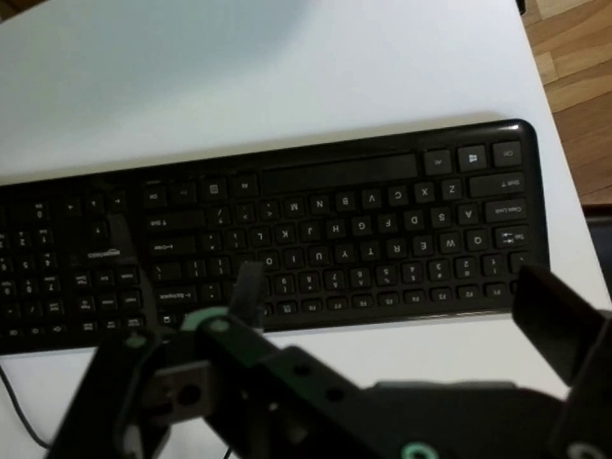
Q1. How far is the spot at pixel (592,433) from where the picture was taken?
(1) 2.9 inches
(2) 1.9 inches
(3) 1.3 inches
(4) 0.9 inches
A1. 1

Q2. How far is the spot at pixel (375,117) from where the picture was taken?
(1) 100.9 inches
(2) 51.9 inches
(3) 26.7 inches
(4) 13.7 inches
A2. 4

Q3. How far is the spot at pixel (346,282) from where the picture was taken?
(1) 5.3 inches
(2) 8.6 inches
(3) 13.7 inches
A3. 3

